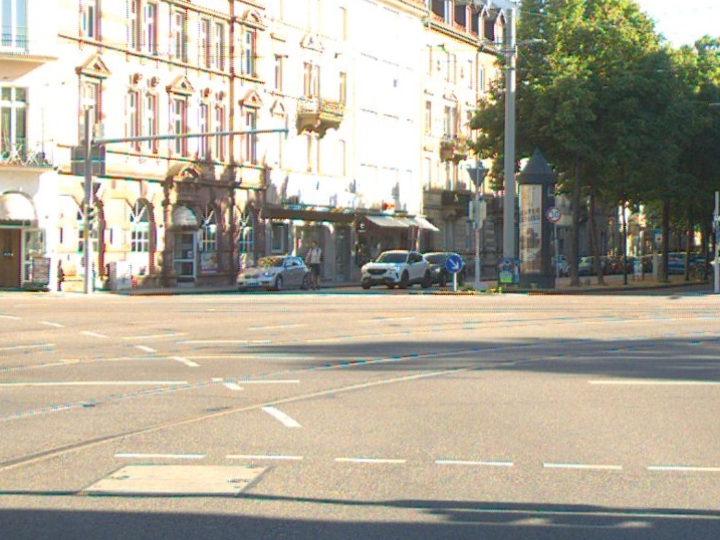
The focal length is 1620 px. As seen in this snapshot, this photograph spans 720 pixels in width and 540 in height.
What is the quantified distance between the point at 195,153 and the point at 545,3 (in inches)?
643

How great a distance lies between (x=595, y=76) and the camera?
2663 inches

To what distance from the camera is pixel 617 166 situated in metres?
73.2

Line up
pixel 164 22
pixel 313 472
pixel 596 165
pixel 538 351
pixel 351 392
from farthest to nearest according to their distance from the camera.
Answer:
pixel 596 165, pixel 164 22, pixel 538 351, pixel 351 392, pixel 313 472

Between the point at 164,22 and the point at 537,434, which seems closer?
the point at 537,434

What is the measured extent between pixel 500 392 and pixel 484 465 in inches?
194

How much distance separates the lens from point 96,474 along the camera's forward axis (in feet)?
33.2

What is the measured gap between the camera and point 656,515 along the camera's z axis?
8788mm

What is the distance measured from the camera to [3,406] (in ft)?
47.5

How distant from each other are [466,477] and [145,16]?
58.4 meters

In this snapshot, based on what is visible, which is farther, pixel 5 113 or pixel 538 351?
pixel 5 113

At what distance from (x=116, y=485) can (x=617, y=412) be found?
5.46 meters

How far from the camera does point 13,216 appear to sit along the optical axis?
58.7 meters

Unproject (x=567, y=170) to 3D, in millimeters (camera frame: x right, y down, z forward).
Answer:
(9597, -4380, 74321)

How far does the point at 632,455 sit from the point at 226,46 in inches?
2520

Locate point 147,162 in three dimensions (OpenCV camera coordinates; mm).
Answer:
(-8575, -4176, 67027)

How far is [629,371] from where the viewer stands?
695 inches

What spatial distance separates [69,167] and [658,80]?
24855mm

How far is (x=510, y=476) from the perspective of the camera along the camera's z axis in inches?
397

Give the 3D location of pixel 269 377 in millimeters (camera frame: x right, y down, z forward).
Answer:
(-923, 1064, 16925)

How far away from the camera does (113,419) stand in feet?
43.2

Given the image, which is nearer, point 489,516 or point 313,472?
point 489,516

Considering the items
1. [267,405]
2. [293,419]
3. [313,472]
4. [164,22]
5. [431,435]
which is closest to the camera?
[313,472]
